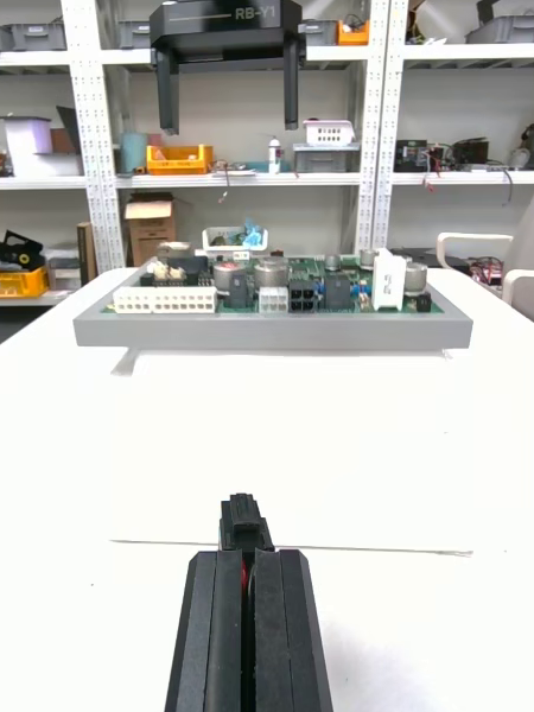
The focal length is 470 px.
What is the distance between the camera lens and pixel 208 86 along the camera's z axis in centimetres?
258.8

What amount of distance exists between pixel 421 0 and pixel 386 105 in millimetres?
671

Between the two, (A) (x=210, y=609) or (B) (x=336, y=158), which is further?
(B) (x=336, y=158)

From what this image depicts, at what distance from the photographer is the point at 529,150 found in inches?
102.76

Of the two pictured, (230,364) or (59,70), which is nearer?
(230,364)

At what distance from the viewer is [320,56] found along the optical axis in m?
2.154

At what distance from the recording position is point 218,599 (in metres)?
0.088

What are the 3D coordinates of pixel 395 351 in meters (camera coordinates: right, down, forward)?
(0.064, -0.002, 0.231)

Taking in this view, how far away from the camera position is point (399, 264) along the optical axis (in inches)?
8.99

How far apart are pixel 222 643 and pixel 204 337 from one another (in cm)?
16.2

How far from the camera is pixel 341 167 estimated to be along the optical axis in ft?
7.331

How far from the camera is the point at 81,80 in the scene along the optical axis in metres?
2.182

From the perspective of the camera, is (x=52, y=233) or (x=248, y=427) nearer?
(x=248, y=427)

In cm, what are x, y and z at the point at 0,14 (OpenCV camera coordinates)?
(-138.7, -178.1, 237.4)

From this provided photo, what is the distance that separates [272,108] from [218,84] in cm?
32.5

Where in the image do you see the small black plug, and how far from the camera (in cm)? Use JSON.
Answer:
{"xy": [246, 522], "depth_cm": 11.8}

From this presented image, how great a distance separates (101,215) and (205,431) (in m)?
2.468

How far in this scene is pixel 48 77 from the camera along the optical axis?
7.948 ft
